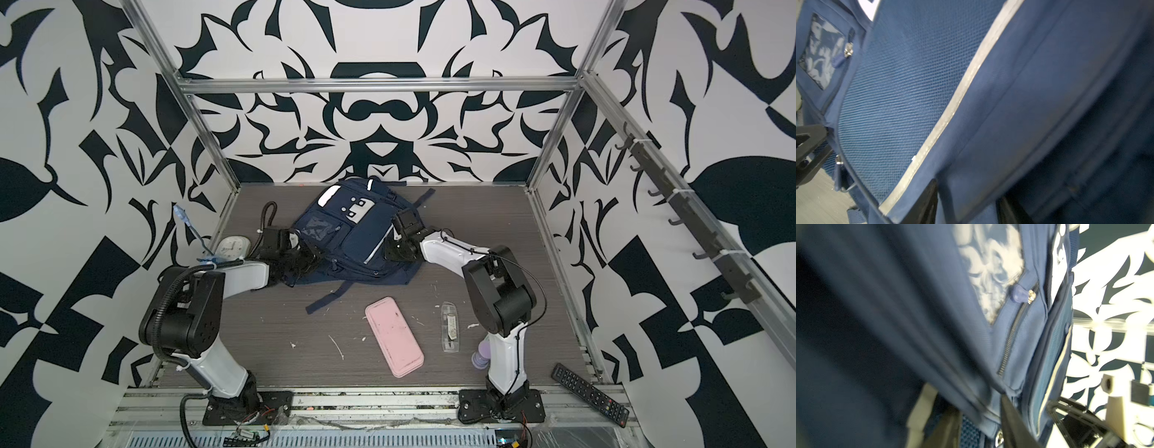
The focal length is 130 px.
Q1. The pale reflective strip at (960, 97): lateral and vertical shift needed to align the TCP?
A1. left by 0.4cm; up by 5.8cm

Q2. Range to the pale reflective strip at (960, 97)?
A2. 8.5cm

